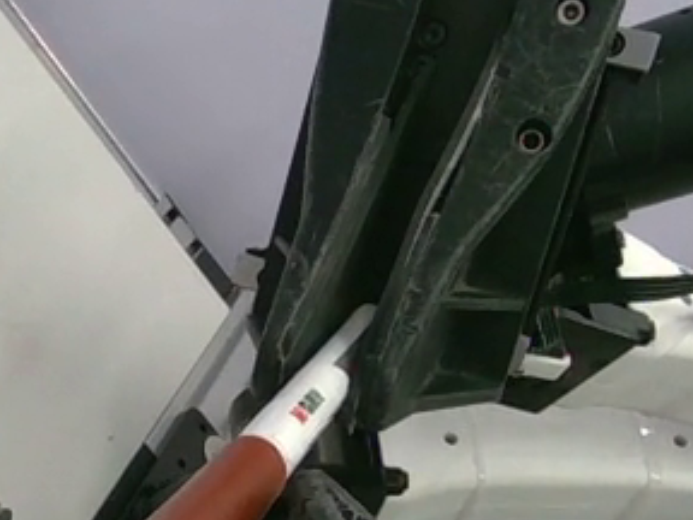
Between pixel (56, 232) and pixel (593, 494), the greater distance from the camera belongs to pixel (56, 232).
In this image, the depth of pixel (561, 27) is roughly 9.8 in.
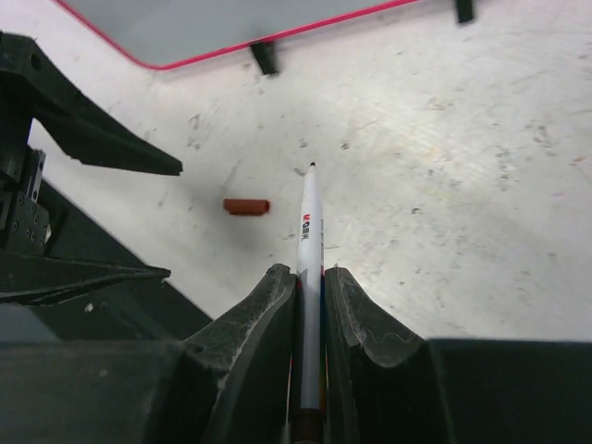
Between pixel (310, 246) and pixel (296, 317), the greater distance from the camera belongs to pixel (310, 246).
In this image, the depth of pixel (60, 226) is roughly 18.0 in.
